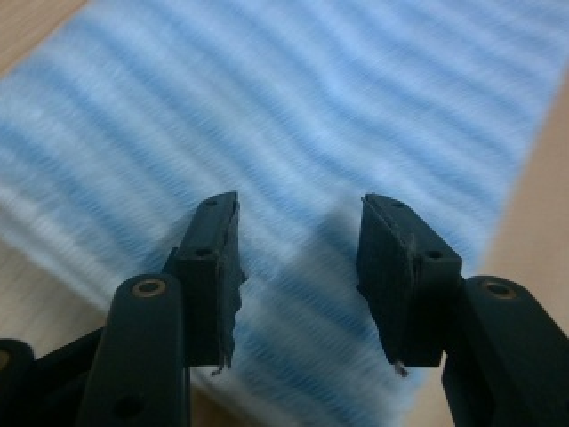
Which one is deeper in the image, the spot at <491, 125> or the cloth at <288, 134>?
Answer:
The spot at <491, 125>
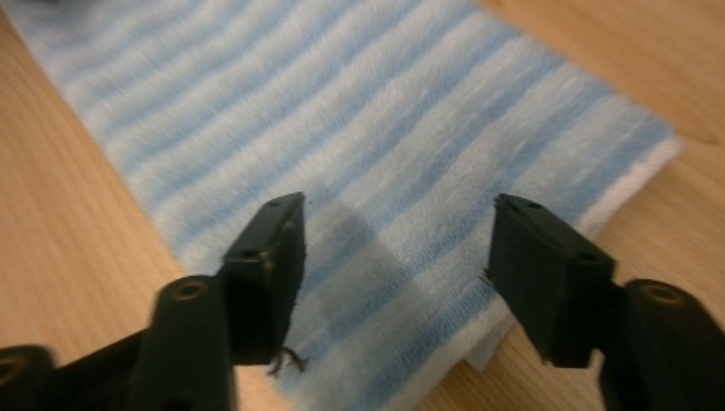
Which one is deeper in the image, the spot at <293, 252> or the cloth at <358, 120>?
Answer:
The cloth at <358, 120>
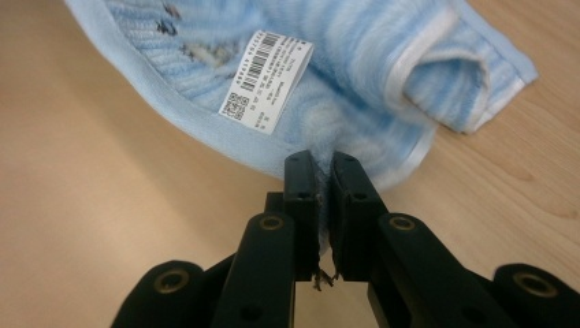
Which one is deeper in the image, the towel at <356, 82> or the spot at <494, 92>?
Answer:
The spot at <494, 92>
